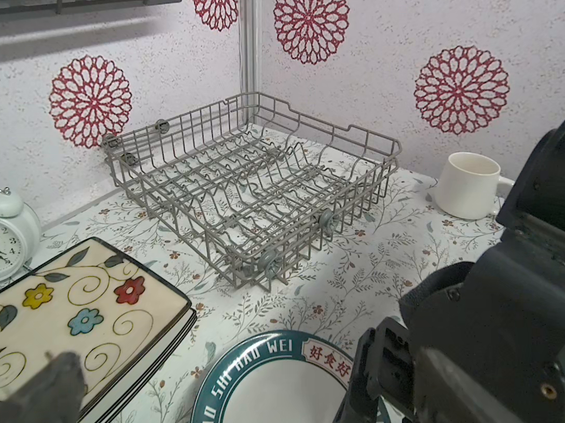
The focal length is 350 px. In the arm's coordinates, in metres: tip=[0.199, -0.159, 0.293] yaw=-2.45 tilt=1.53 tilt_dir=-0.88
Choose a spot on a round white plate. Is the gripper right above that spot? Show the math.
Round white plate: pixel (274, 387)
Going straight down, the gripper lands: below the picture
Gap right in the picture ~ 0.020 m
Gap up in the picture ~ 0.160 m
Picture right, in the arm's axes = (cos(yaw), sin(yaw)) = (cos(-2.45), sin(-2.45)) = (-0.770, -0.638)
Picture up, in the arm's axes = (-sin(yaw), cos(yaw)) = (0.638, -0.770)
Move = gap right * picture right + gap up * picture up = 0.020 * (-0.770, -0.638) + 0.160 * (0.638, -0.770) = (0.087, -0.136) m
Goal = tip + move = (0.199, -0.159) + (0.087, -0.136) = (0.286, -0.295) m
Distance to move = sqrt(0.087**2 + (-0.136)**2) = 0.161 m
Lined up (within 0.02 m)? 0.161 >= 0.02, so no
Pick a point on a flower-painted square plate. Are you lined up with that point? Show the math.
Flower-painted square plate: pixel (91, 305)
Going straight down, the gripper lands: below the picture
Gap right in the picture ~ -0.199 m
Gap up in the picture ~ 0.243 m
Picture right, in the arm's axes = (cos(yaw), sin(yaw)) = (cos(-2.45), sin(-2.45)) = (-0.770, -0.638)
Picture up, in the arm's axes = (-sin(yaw), cos(yaw)) = (0.638, -0.770)
Move = gap right * picture right + gap up * picture up = -0.199 * (-0.770, -0.638) + 0.243 * (0.638, -0.770) = (0.308, -0.060) m
Goal = tip + move = (0.199, -0.159) + (0.308, -0.060) = (0.507, -0.219) m
Distance to move = sqrt(0.308**2 + (-0.060)**2) = 0.314 m
Lined up (within 0.02 m)? 0.314 >= 0.02, so no
